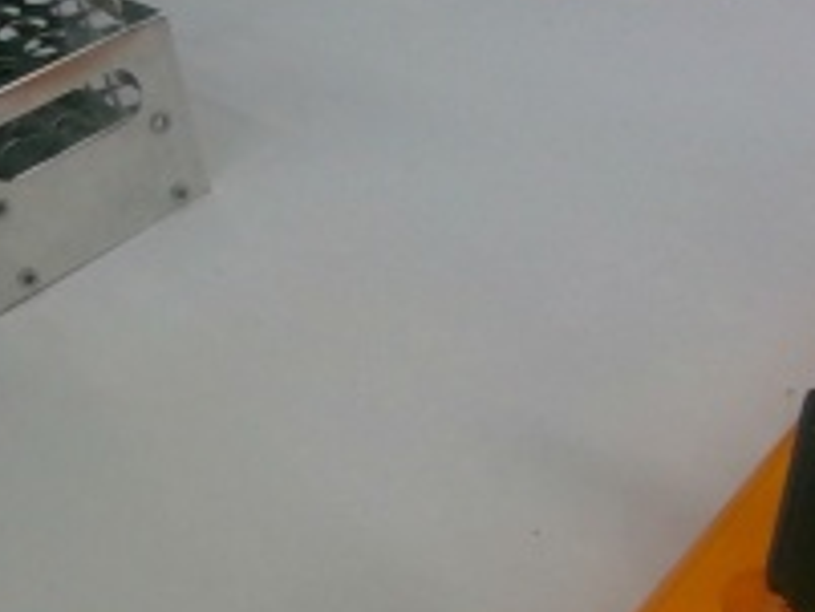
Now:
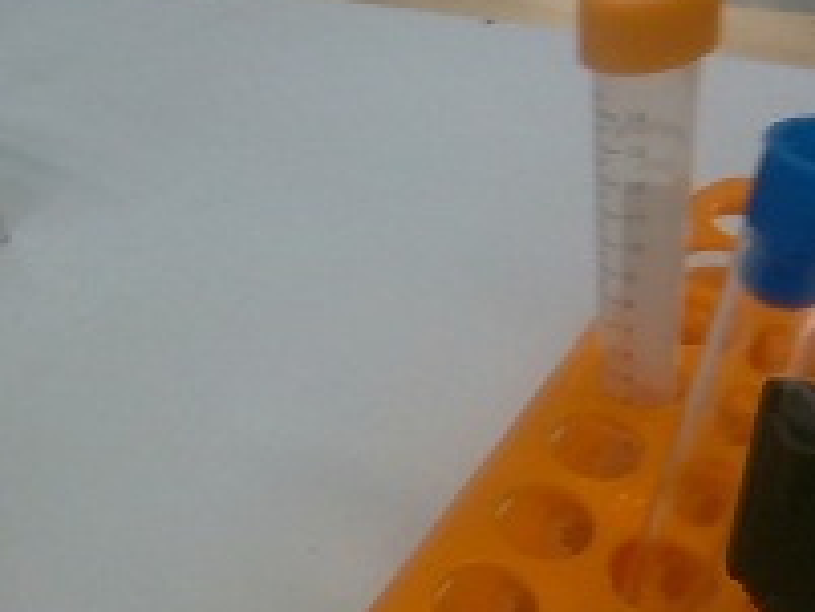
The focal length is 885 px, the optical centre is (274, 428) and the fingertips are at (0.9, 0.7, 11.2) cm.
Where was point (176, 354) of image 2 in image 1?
[388, 318]
